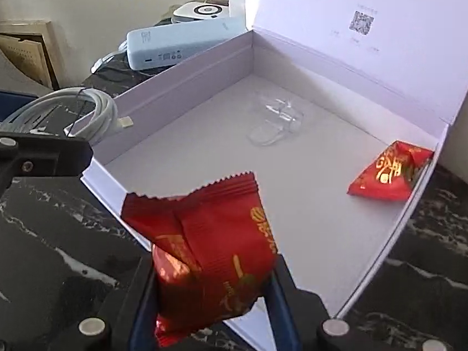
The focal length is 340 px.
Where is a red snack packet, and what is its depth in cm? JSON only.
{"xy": [214, 249], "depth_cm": 9.7}
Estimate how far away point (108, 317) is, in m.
0.079
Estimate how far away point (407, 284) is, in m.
0.207
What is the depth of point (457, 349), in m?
0.168
